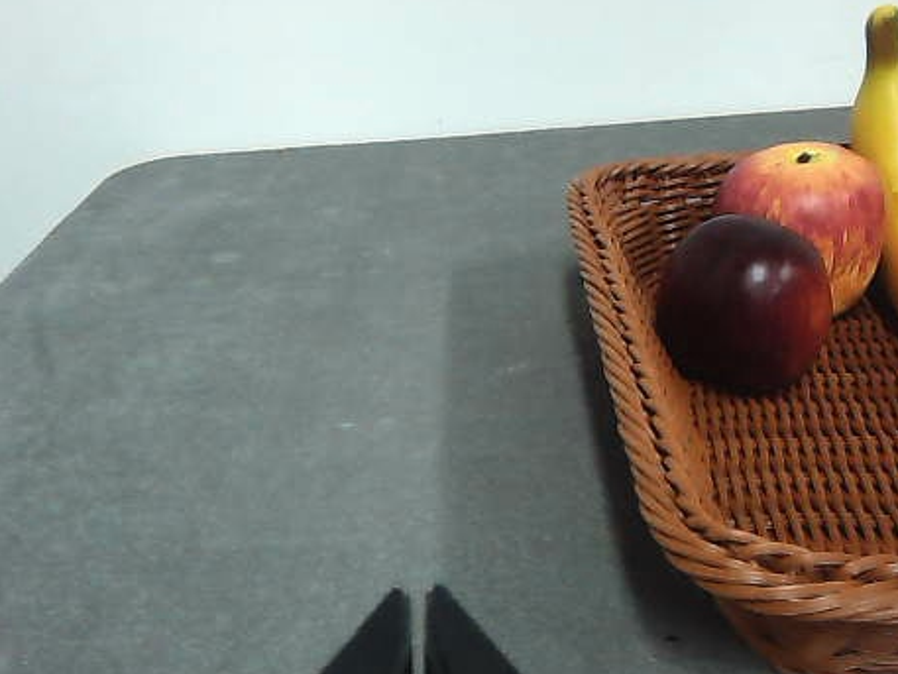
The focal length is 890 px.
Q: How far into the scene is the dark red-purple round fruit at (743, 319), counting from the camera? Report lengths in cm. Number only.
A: 32.4
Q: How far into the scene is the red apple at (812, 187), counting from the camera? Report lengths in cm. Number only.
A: 35.4
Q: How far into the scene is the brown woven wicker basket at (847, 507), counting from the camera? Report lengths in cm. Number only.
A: 29.2
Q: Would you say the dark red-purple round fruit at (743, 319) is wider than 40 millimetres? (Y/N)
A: Y.
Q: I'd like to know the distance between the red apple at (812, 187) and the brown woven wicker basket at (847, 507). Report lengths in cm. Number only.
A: 13.5
